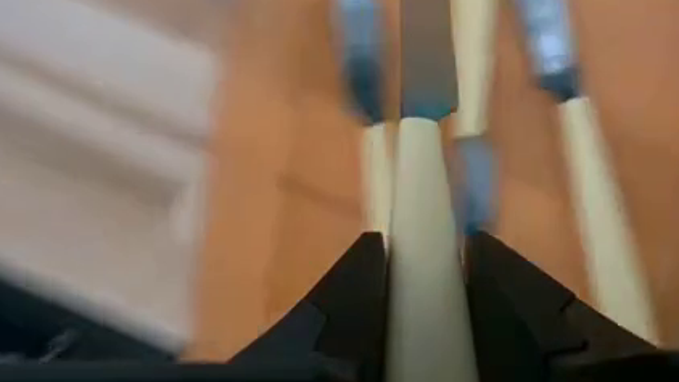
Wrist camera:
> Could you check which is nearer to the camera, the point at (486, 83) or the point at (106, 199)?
That's the point at (486, 83).
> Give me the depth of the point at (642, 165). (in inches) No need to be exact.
Depth: 8 in.
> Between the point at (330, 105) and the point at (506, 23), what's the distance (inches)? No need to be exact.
Estimated: 3 in.
